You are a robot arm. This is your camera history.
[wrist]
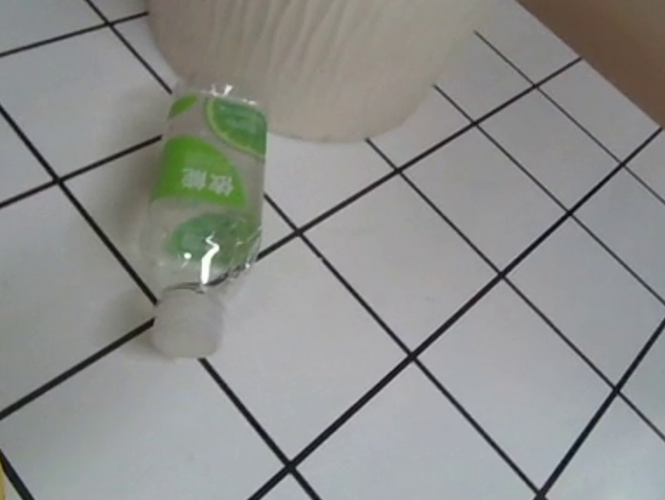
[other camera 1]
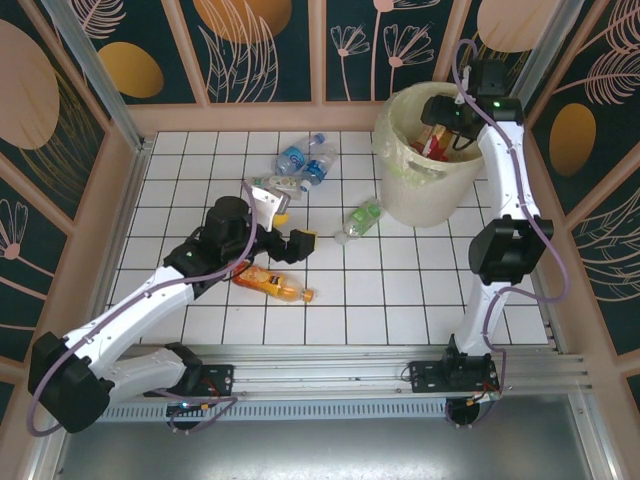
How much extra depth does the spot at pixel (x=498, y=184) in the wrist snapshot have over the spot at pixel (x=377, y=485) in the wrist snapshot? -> 16.0 cm
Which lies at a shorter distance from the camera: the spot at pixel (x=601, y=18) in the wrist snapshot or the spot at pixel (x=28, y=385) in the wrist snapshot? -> the spot at pixel (x=28, y=385) in the wrist snapshot
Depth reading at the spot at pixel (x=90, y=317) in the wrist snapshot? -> 34.5 cm
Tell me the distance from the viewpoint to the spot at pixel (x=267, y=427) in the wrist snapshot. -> 34.7 cm
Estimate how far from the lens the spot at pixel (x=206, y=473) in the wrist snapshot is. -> 32.4 cm
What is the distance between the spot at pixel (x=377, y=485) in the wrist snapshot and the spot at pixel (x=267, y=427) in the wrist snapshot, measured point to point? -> 6.2 cm
